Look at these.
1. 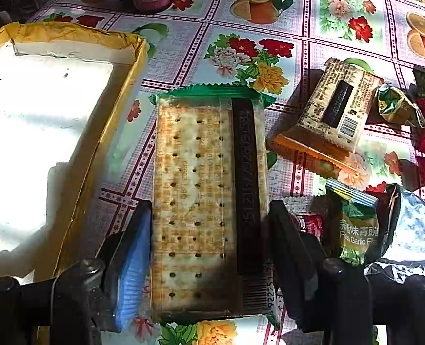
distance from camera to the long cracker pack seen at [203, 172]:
120 mm
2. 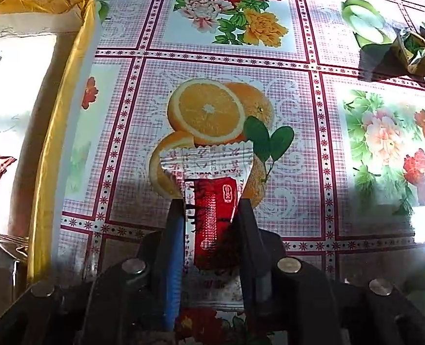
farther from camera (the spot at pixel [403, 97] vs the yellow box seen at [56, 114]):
the spot at pixel [403, 97]
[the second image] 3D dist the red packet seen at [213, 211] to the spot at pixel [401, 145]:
146 mm
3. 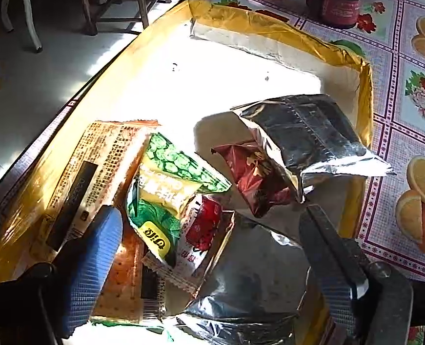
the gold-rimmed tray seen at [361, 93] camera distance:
229 mm
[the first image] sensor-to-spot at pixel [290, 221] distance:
106 mm
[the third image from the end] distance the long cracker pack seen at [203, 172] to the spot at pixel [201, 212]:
17 mm
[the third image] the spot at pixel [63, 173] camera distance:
186 mm
